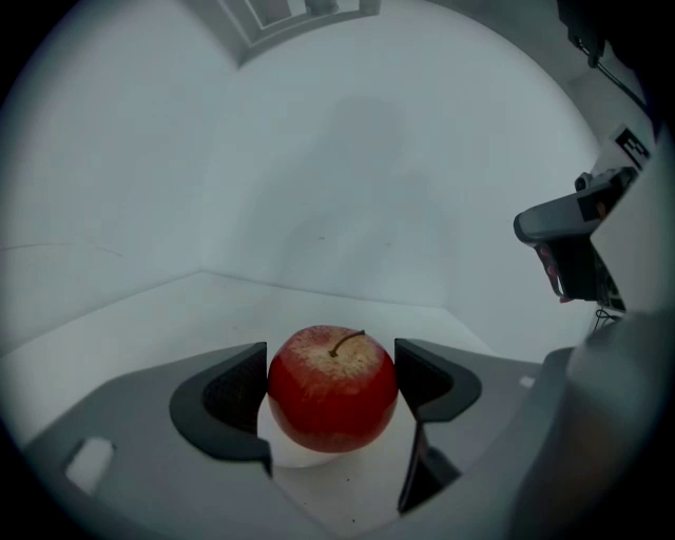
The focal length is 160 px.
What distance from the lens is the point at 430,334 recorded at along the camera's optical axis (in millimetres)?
299

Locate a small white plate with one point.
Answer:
(316, 460)

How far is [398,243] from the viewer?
40.9 cm

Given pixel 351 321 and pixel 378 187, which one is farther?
pixel 378 187

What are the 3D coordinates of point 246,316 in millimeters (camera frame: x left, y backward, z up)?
(180, -283, -97)

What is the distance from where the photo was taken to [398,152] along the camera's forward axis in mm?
359

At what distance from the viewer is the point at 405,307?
1.371 feet

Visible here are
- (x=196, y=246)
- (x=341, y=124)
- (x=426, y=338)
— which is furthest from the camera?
(x=196, y=246)

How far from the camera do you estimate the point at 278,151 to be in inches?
14.48

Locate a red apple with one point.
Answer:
[333, 388]

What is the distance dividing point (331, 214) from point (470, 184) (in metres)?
0.428

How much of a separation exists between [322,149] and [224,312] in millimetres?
458

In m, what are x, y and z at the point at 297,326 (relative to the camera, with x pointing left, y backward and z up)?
(0.075, -0.287, -0.111)

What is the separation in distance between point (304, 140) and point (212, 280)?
47.5 centimetres

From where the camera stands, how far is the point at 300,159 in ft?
1.223

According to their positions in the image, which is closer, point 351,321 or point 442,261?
point 351,321

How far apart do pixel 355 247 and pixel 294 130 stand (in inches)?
14.78

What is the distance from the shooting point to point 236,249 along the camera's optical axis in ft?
1.392

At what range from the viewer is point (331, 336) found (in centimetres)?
9.4
